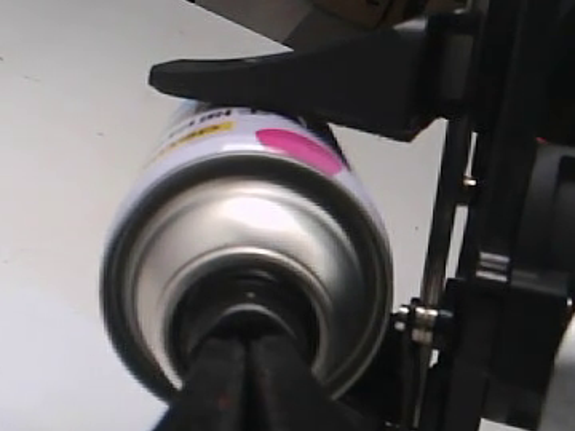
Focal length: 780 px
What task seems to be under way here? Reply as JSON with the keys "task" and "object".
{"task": "gripping or handling an object", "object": "metal can"}
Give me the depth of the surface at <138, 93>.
~58.3 centimeters
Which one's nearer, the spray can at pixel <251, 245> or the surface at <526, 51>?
the spray can at pixel <251, 245>
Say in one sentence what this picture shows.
A close-up of a metal can with a white, pink and yellow label, next to black gripper parts and above a pale surface.
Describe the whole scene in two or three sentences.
A metal can is seen end-on, with its silver rim and dark centre facing the camera and part of a white label with a pink oval and a yellow patch showing. Black gripper fingers are at the top and bottom of the can, and more black machinery with metal screws fills the right side. Behind it all is a plain, pale surface, with something brown at the top edge.
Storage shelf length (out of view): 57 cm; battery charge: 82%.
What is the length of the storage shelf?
57 cm
